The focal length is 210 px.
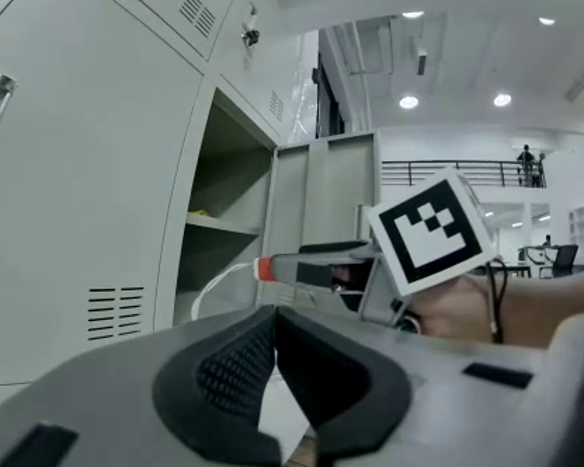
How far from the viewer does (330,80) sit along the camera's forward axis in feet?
13.669

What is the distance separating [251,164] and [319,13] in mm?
1416

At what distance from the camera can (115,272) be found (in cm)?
19.0

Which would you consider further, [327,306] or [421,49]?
[421,49]

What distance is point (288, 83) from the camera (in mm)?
538

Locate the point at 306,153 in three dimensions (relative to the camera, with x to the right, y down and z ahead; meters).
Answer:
(0.036, -0.187, 0.473)

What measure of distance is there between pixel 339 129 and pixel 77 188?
602.1cm

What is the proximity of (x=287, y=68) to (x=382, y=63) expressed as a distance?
17.677 ft

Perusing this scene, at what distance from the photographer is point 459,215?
0.114 m

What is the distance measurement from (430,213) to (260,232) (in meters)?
0.450

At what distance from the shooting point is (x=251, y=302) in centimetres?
54.1

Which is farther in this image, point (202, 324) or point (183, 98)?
point (183, 98)

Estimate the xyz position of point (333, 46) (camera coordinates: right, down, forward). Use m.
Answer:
(0.907, -3.663, 3.232)

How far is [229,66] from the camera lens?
0.307 metres

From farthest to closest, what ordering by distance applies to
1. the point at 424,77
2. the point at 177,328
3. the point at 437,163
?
the point at 437,163 → the point at 424,77 → the point at 177,328

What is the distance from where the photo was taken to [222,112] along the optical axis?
1.164 ft

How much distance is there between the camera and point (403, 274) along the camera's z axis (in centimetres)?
13.4

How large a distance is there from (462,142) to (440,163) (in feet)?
3.317

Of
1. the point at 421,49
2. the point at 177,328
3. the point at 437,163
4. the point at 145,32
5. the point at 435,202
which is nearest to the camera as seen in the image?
the point at 177,328

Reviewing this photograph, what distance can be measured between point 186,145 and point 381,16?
169.6 cm

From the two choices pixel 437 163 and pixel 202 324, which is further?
pixel 437 163

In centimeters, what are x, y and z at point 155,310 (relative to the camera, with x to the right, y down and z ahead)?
(-17.4, 10.6, 24.1)

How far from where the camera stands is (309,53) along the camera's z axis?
1.955 metres
